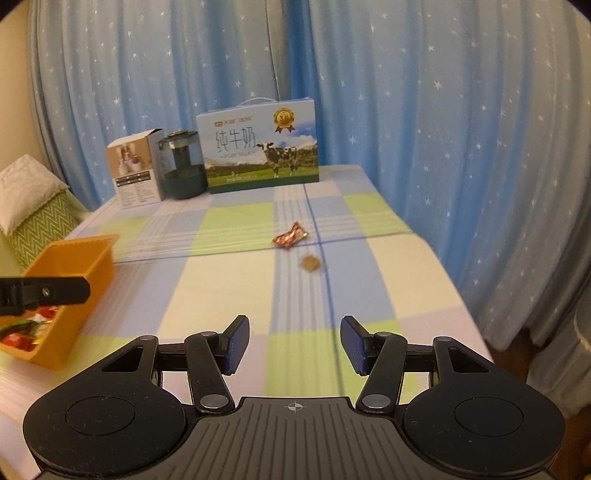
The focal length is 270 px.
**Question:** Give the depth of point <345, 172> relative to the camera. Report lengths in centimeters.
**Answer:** I'd estimate 71.2 centimeters.

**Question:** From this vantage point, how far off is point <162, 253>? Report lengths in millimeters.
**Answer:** Estimated at 459 millimeters.

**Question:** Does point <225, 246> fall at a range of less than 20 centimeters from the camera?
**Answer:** No

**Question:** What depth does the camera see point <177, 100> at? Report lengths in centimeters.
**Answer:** Estimated at 80.9 centimeters.

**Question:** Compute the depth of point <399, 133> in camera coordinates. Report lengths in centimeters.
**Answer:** 70.9 centimeters.

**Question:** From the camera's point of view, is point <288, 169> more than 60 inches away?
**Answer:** No

